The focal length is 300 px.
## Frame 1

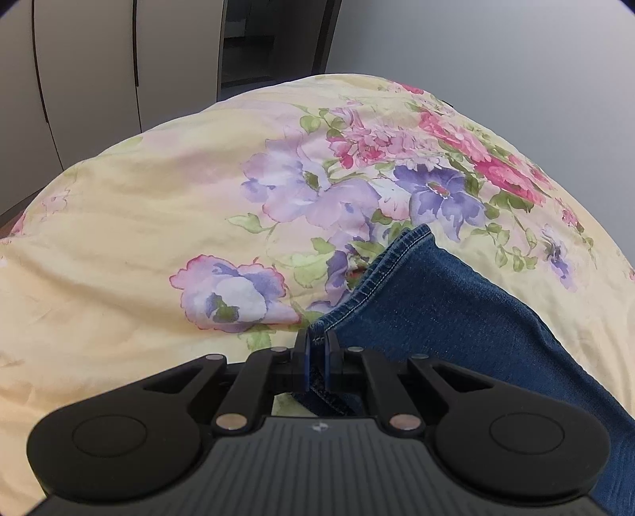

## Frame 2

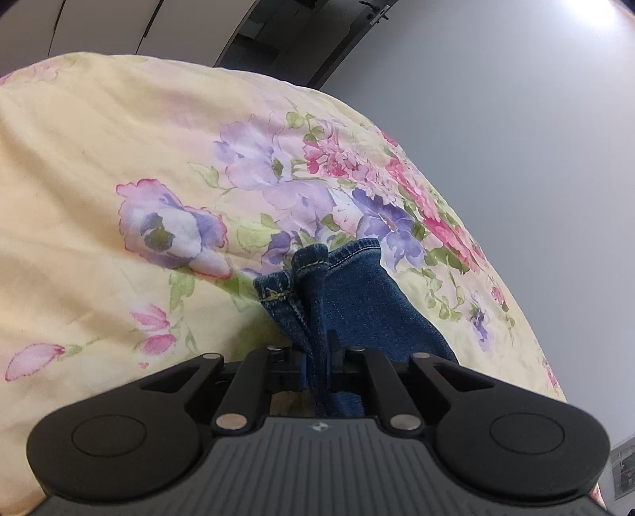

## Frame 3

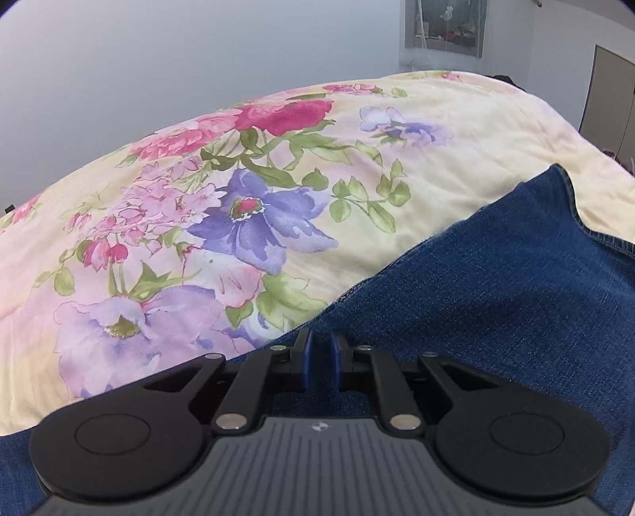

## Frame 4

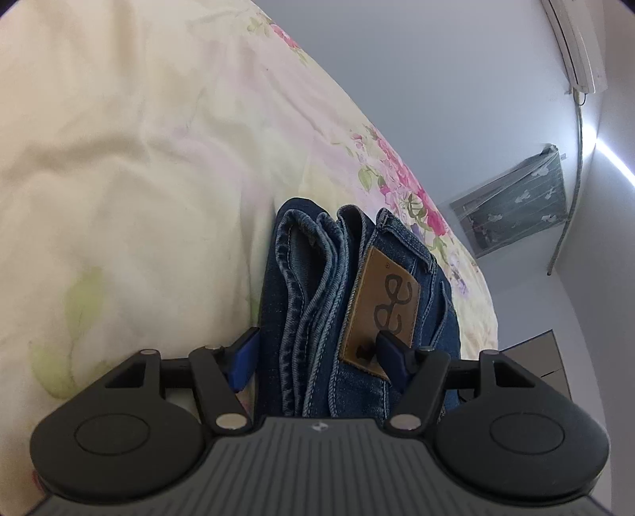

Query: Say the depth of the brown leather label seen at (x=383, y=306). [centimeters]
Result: 17.0 cm.
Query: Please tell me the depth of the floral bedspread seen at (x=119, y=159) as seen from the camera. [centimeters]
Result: The depth is 10.3 cm.
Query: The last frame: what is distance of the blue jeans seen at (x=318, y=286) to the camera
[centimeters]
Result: The camera is 15.0 cm from the blue jeans seen at (x=318, y=286).
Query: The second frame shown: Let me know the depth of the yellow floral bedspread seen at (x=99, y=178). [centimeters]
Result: It's 12.8 cm away.
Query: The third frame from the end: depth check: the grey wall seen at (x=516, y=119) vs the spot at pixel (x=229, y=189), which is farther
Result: The grey wall seen at (x=516, y=119), I'd say.
